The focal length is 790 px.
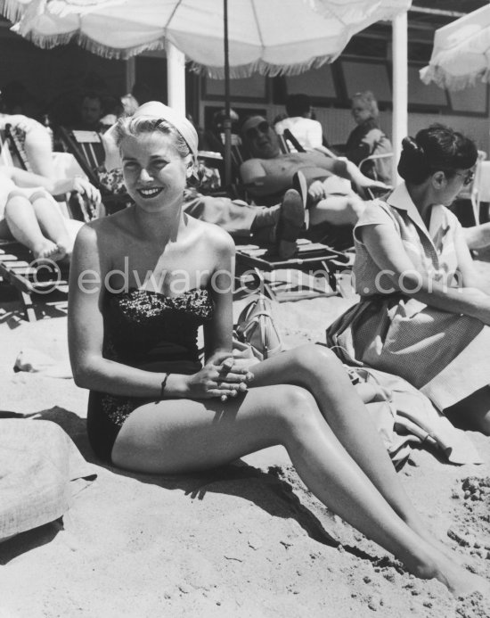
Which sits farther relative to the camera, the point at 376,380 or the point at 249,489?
the point at 376,380

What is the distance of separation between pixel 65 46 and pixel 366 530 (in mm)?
11273

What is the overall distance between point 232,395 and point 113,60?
35.0 ft

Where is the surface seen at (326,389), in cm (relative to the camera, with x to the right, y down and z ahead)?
(26, 26, 251)

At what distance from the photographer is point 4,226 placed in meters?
5.80

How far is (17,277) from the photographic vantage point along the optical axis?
533cm

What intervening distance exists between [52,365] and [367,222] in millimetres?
1705

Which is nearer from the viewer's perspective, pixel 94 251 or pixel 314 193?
pixel 94 251

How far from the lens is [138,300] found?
8.82ft

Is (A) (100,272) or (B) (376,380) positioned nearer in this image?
(A) (100,272)

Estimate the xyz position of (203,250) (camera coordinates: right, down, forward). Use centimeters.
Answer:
(-15, -21, 281)

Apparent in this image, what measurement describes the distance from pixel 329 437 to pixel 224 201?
165 inches

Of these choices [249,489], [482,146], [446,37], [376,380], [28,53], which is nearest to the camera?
[249,489]

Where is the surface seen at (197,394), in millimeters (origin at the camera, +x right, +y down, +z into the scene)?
(-154, 276, 2529)

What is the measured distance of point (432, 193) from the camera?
367cm

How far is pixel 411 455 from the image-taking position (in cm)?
320

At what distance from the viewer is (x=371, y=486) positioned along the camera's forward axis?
2367 millimetres

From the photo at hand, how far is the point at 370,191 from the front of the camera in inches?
318

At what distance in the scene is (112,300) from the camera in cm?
268

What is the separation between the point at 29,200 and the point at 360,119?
516cm

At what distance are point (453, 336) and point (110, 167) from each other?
3.82 m

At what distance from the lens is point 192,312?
276 centimetres

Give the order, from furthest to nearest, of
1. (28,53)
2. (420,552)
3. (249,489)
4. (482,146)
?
(482,146)
(28,53)
(249,489)
(420,552)
